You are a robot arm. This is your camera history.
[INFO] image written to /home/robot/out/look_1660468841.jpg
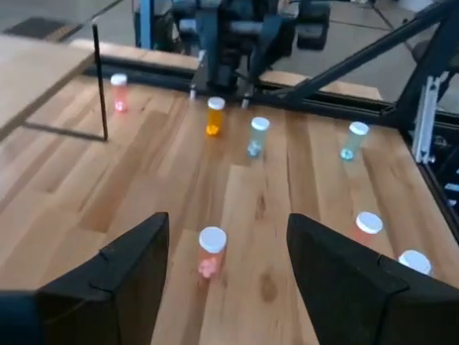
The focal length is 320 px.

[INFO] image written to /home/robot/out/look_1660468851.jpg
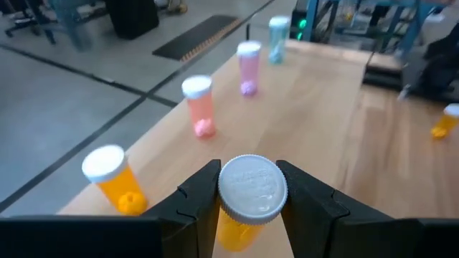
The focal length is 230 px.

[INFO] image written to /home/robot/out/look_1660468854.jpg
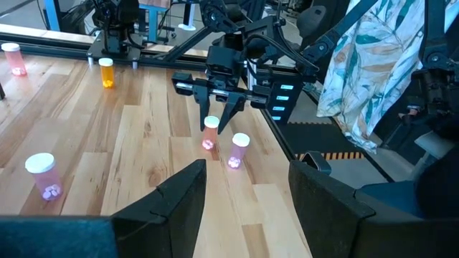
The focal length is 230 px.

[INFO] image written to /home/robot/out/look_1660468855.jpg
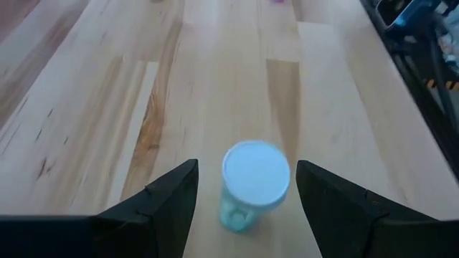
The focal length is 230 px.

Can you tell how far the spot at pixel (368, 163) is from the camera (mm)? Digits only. 172
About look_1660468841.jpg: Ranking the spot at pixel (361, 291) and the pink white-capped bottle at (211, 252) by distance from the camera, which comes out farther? pink white-capped bottle at (211, 252)
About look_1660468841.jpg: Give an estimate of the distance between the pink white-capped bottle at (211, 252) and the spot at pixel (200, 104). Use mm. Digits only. 392
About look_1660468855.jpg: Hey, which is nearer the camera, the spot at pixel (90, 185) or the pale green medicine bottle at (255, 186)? pale green medicine bottle at (255, 186)
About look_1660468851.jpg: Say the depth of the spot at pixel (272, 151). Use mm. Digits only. 231
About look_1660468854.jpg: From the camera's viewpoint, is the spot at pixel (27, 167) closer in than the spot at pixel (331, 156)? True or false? true
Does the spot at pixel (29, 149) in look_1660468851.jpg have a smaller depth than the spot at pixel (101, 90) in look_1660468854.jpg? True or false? false
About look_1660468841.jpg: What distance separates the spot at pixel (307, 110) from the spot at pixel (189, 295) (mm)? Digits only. 460
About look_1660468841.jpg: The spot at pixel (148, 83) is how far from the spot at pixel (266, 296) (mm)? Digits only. 501
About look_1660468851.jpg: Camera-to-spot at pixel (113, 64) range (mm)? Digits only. 2462
